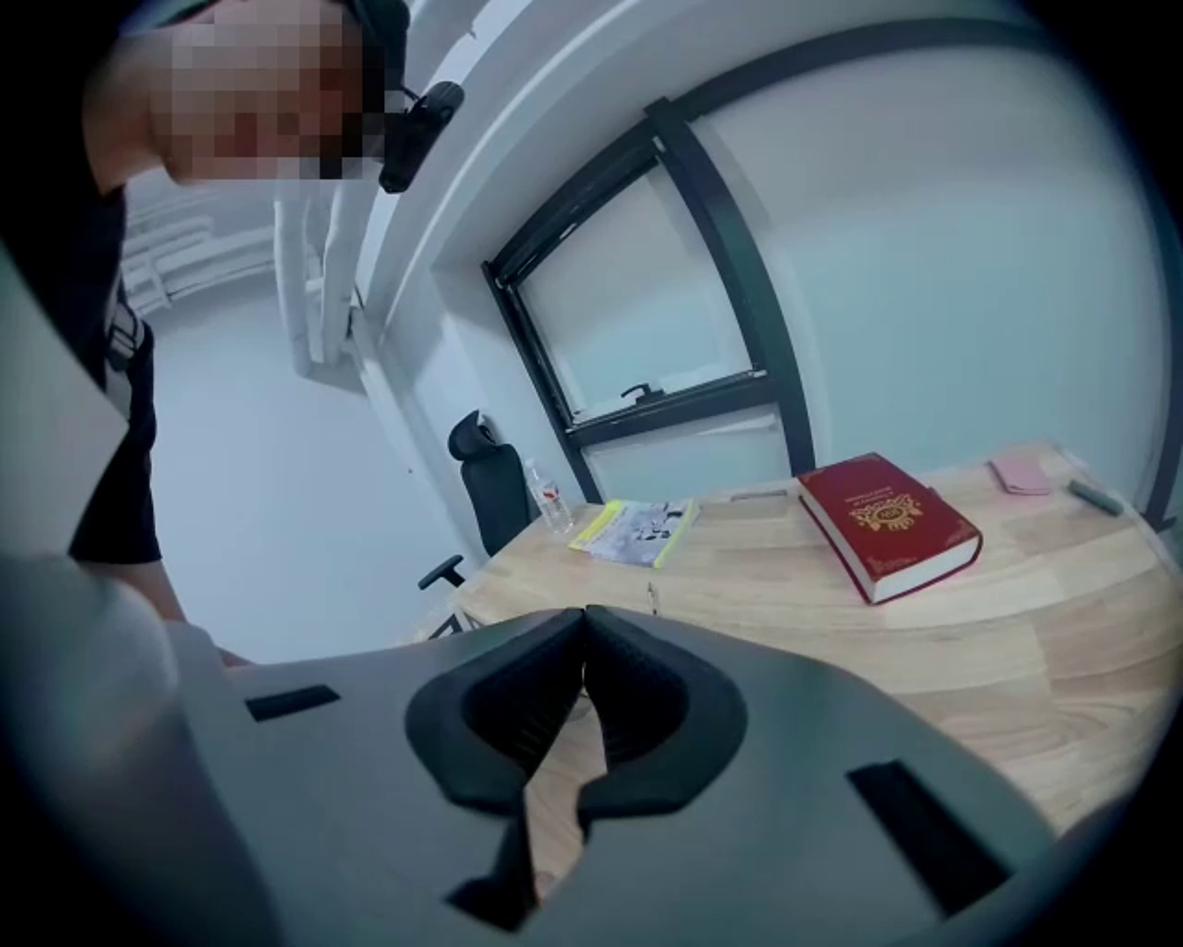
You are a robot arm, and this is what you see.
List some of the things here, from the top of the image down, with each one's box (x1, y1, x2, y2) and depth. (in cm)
1. black office chair: [418, 411, 538, 590]; 113.8 cm
2. clear plastic bottle: [525, 457, 573, 535]; 74.0 cm
3. magazine: [569, 499, 699, 568]; 58.8 cm

